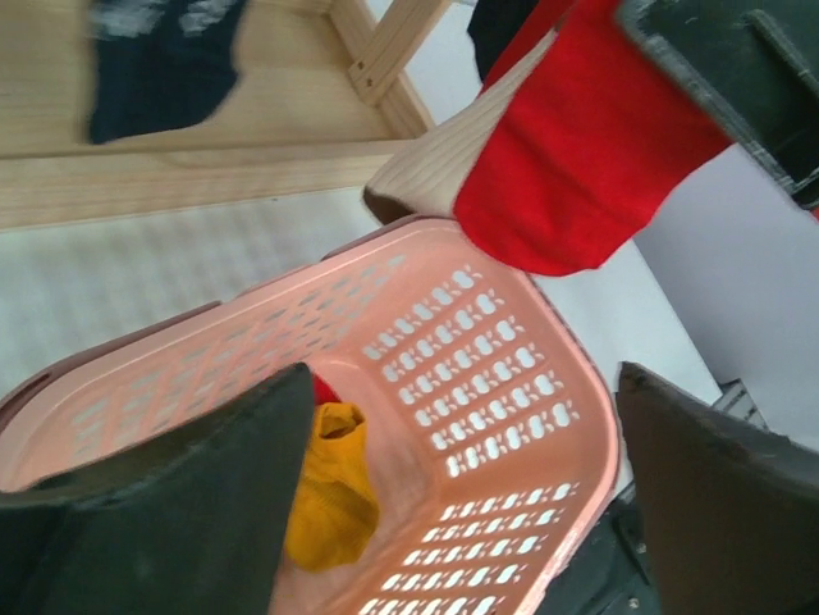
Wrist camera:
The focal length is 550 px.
How far ahead of your fingertips is the basket at (489, 370), counting only the way the gripper faces? (Unit: mm)

133 millimetres

What distance is the mustard yellow sock at (328, 488) from the robot's fingertips? (Unit: mm)

251 millimetres

Hey, is the hand aimed at the red sock at (577, 180) to within about 29 millimetres? (Y/N)

N

What's the remaining forward stroke to the red sock at (577, 180)? (Unit: mm)

89 millimetres

Tell me whether the basket at (489, 370) is left or right of the end effector.

Right

